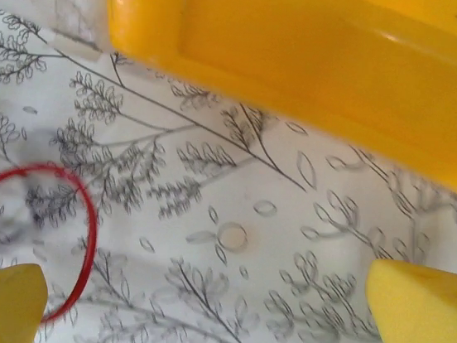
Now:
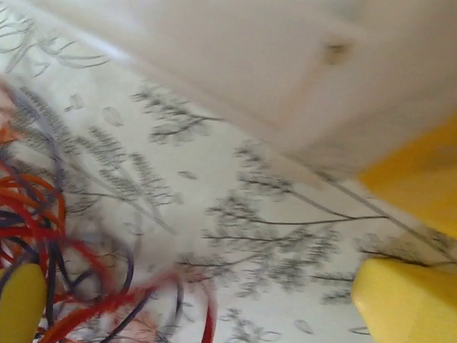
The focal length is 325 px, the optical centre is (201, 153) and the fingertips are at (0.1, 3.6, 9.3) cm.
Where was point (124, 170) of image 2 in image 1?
out of view
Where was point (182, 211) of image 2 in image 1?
[27, 146]
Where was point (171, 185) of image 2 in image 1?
[16, 121]
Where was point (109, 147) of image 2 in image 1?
out of view
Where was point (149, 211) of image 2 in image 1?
out of view
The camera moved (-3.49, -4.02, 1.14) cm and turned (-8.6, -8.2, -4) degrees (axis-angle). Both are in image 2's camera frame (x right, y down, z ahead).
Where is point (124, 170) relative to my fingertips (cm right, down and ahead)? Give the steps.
Match in image 1: out of view, so can't triangulate
Depth ≈ 10.2 cm
Right of the camera = (x - centre x) · depth / focal length = (124 - 201) · 10.2 / 325 = -2.4 cm
Down from the camera = (y - centre y) · depth / focal length = (170 - 153) · 10.2 / 325 = 0.5 cm
From the fingertips = (right, down, depth) - fingertips = (-2.4, 0.5, 10.2) - (0.1, 3.6, 9.3) = (-2.5, -3.1, 0.9) cm
Is that point where the fingertips would close? no
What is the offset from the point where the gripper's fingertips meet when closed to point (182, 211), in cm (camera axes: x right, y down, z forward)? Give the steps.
Match in image 1: (27, 146)
Lens distortion: small
With the camera's turn undone = (27, 146) rotated by (8.6, 8.2, 4) degrees = (83, 89)
Disparity in y = 89 - 211 = -122 px
Pixels from centre = 89 - 153 = -64 px
Depth = (focal length · move down - pixels from centre · move ahead) / disparity = (325 · (-4.02) - (-64) · 1.14) / (-122) = (-1306.5 - (-72.96)) / (-122) = -1233.54 / (-122) = 10.1 cm
Right of the camera = (x - centre x) · depth / focal length = (182 - 201) · 10.1 / 325 = -0.6 cm
Down from the camera = (y - centre y) · depth / focal length = (211 - 153) · 10.1 / 325 = 1.8 cm
From the fingertips = (right, down, depth) - fingertips = (-0.6, 1.8, 10.1) - (0.1, 3.6, 9.3) = (-0.7, -1.8, 0.8) cm
Is that point where the fingertips would close? no
